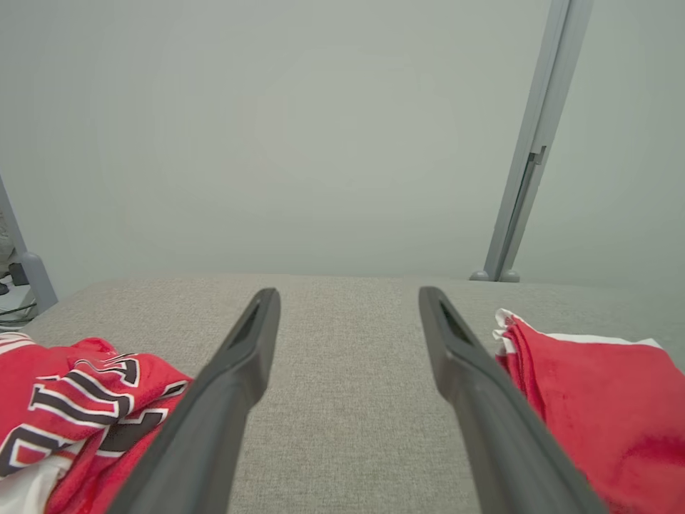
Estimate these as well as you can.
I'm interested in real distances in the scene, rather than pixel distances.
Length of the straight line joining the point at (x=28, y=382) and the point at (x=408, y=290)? 34.0 cm
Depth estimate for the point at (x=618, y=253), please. 72.7 cm
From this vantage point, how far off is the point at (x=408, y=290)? 41.6 cm
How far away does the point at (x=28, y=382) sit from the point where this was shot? 19.1 cm
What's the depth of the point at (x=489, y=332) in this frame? 32.9 cm
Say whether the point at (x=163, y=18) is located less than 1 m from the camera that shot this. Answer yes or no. Yes
